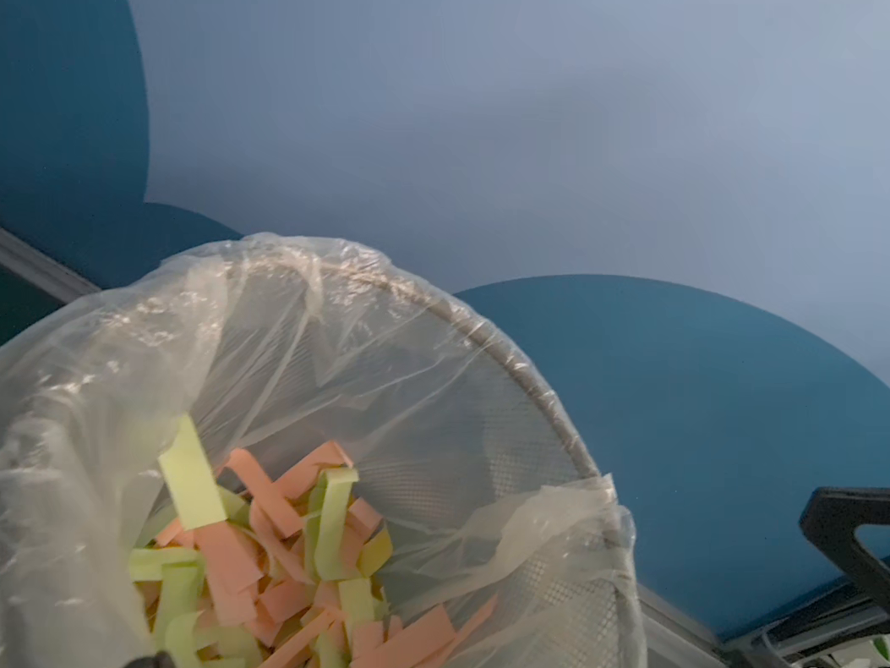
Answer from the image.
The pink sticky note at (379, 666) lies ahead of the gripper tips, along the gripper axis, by 15 centimeters.
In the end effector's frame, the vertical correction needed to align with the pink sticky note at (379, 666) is 23 centimeters down.
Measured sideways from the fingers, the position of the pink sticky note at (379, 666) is 5 centimeters left.
